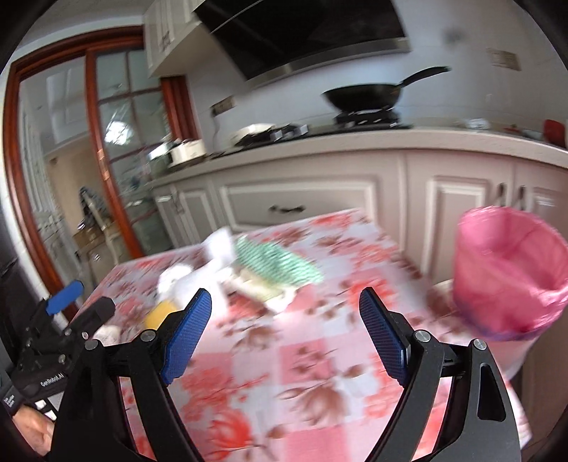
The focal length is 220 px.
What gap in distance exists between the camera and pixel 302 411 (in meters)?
0.161

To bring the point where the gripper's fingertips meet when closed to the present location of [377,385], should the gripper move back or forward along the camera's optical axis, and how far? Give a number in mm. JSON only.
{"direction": "forward", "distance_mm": 37}

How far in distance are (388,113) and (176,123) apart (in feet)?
5.355

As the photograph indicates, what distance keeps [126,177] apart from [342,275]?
168.6 centimetres

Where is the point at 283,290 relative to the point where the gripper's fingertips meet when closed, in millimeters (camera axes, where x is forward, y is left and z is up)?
(143, 3, -34)

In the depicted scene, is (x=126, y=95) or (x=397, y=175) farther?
(x=126, y=95)

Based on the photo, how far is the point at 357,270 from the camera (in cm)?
34.0

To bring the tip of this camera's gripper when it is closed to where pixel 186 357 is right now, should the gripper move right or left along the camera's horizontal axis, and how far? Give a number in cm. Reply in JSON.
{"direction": "left", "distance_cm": 4.5}

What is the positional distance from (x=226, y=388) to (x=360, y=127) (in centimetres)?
71.4

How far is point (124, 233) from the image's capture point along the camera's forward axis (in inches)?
49.91

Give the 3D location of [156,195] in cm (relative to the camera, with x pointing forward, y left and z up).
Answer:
(129.5, 88.6, 26.9)

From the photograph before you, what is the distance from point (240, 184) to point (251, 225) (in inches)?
6.80

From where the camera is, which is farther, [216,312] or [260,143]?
[260,143]

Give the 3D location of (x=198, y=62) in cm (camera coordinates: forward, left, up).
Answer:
(118.6, 66.8, 132.3)

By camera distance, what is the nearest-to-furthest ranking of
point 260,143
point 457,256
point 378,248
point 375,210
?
point 457,256 < point 378,248 < point 375,210 < point 260,143

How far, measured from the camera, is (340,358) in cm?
20.9

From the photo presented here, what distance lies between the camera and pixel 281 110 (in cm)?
112.6

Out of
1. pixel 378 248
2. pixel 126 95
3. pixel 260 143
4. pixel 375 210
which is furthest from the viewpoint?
pixel 126 95

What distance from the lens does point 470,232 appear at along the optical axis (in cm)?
26.9

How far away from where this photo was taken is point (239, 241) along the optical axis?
33.2 cm

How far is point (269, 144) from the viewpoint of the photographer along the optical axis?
0.686 meters

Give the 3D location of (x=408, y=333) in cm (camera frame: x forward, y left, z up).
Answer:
(7.3, -5.0, -4.1)

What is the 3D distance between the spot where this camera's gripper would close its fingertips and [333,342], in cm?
14.7

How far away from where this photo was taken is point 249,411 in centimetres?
16.9

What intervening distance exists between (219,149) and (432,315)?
168.9 cm

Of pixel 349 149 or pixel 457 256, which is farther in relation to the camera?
pixel 349 149

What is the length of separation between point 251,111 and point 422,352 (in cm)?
146.6
